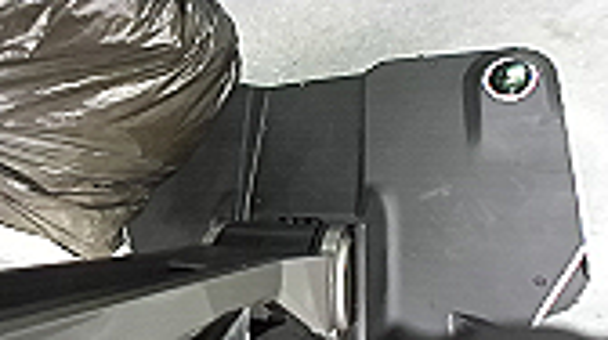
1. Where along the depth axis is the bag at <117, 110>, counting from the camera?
Maybe 27.6 centimeters.
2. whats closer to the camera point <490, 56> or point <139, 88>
Point <139, 88>, by the look of it.
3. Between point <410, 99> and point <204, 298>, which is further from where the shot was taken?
Point <410, 99> is more distant.
